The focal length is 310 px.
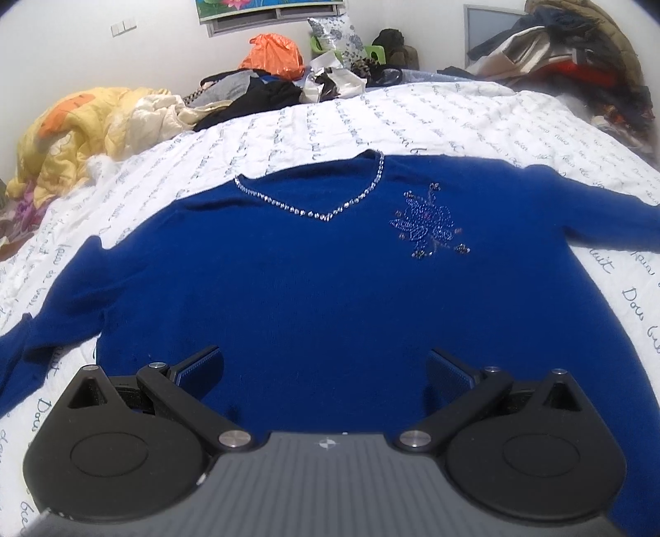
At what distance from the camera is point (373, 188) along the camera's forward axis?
1.015 ft

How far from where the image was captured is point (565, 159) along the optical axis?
342 mm

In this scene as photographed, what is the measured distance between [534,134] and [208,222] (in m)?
0.552

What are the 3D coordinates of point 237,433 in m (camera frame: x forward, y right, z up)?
(0.062, -0.020, -0.036)

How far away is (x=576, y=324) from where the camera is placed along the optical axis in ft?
0.526

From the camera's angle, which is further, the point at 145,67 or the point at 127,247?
the point at 145,67

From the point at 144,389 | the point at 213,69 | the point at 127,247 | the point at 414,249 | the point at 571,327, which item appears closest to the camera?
the point at 144,389

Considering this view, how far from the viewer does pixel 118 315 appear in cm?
22.3

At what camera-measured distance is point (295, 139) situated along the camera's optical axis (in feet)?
1.547

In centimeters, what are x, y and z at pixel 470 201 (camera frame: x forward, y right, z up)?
(27.1, 14.2, 7.5)

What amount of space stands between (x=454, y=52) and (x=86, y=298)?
273.0 centimetres

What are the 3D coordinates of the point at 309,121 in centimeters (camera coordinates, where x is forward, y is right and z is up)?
(54.0, -3.3, 30.3)

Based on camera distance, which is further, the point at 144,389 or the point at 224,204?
the point at 224,204

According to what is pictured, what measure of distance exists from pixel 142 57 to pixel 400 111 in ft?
6.401

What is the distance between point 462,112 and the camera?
1.662ft

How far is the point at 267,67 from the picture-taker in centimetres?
118.3

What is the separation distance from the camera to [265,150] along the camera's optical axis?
450 mm

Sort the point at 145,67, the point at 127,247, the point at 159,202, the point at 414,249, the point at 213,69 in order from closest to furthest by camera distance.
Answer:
the point at 414,249, the point at 127,247, the point at 159,202, the point at 145,67, the point at 213,69

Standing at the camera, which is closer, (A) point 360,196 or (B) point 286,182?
(A) point 360,196

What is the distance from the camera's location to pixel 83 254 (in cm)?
25.9

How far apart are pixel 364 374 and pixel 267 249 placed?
14.1 centimetres

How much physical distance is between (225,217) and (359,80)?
2.369 feet
